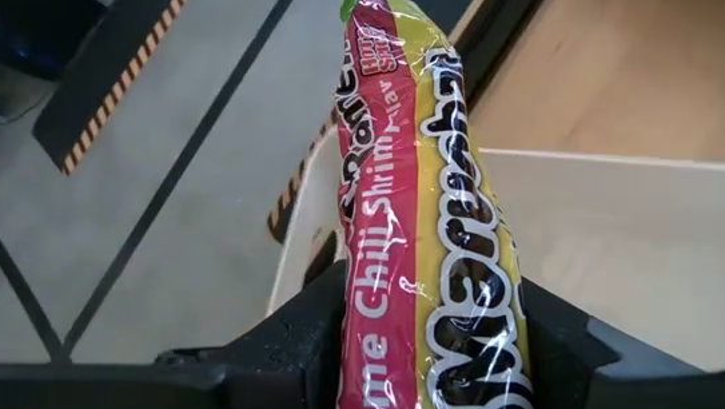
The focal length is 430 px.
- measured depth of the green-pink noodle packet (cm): 8.0
